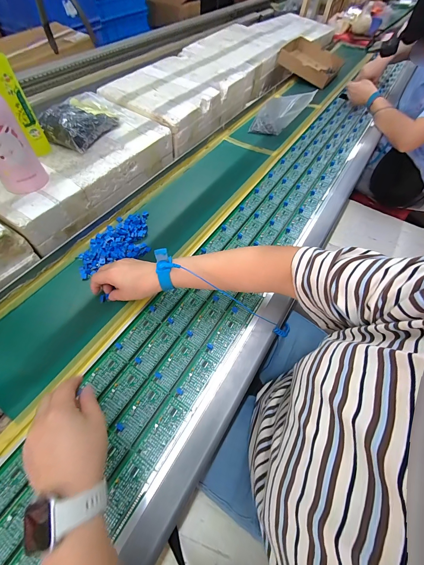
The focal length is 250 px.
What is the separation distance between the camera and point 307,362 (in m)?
0.301

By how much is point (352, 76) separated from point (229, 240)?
3.245 feet

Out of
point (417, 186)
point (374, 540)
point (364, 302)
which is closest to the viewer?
point (374, 540)

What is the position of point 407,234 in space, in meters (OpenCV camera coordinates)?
(0.691, -0.168, 0.866)

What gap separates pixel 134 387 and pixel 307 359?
9.86 inches

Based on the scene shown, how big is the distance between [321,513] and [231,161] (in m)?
0.722

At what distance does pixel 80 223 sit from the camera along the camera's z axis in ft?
1.794

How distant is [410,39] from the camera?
73.5 cm

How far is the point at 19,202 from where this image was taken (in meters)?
0.475

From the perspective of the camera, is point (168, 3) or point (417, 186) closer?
point (417, 186)

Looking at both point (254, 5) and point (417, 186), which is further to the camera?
point (254, 5)

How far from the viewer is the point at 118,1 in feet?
5.039

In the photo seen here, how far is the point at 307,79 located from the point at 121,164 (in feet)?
2.865

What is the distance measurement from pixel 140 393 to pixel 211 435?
11.8 cm

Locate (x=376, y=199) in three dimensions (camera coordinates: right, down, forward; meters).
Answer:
(0.704, -0.354, 1.050)

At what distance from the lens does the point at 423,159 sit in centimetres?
89.7

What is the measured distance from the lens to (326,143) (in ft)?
2.469

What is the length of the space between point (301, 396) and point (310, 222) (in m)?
0.410

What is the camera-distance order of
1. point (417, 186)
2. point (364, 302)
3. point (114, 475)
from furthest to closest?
point (417, 186) → point (114, 475) → point (364, 302)

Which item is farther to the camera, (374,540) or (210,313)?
(210,313)

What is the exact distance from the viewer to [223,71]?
0.839 meters

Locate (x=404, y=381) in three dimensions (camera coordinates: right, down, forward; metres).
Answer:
(0.161, 0.082, 0.205)

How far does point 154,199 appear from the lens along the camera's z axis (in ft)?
1.919
